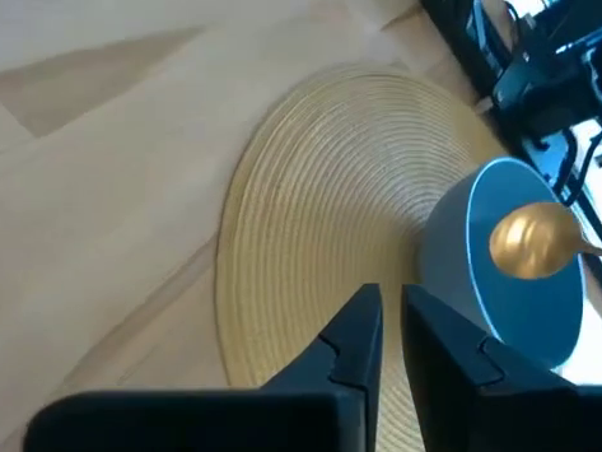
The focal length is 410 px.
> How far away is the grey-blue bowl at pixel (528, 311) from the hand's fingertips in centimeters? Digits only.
23.5
